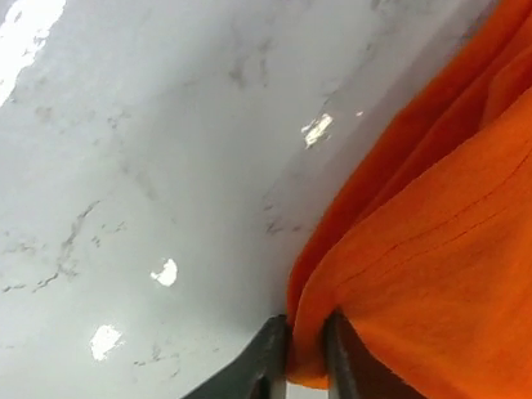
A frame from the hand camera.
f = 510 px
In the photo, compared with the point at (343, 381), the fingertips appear higher.
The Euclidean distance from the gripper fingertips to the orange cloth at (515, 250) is 7cm.
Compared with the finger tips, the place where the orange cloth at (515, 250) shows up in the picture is higher.
